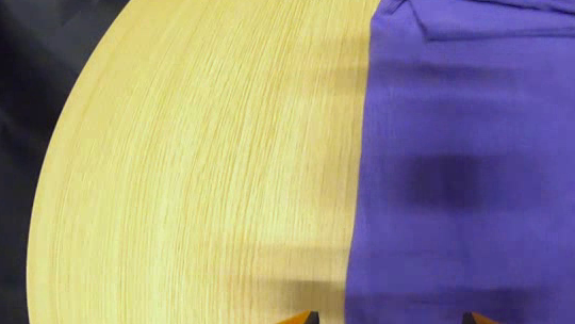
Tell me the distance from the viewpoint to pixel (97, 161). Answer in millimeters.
That's 329 millimeters.
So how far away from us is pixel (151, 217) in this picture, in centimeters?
It's roughly 26.9 centimeters from the lens.
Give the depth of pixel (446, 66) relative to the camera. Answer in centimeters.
Close to 22.0 centimeters.
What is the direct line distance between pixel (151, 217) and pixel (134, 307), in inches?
Approximately 3.5 inches.
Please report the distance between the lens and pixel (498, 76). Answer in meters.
Depth: 0.203 meters.
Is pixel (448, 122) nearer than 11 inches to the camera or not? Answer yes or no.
Yes.
